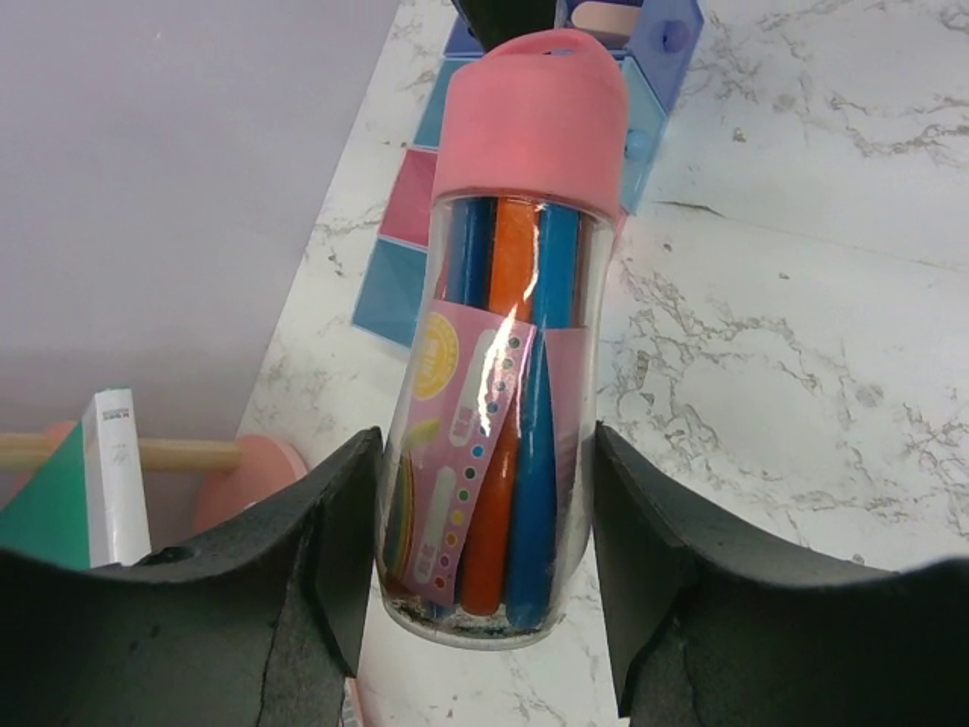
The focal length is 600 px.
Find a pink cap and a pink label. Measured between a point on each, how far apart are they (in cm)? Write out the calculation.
Pink cap: at (536, 112), depth ≈ 11.7 cm
Pink label: at (473, 355), depth ≈ 11.9 cm
Offset in the image plane ≈ 5.0 cm
Depth offset = 11.9 − 11.7 = 0.2 cm
Straight-line distance = √(offset in the image plane² + depth offset²) = √(5.0² + 0.2²) = 5.0 cm
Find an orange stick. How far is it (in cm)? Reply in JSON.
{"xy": [517, 226], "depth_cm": 11.9}
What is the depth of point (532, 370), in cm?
11.8
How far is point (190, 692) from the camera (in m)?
0.059
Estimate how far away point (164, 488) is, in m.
0.616
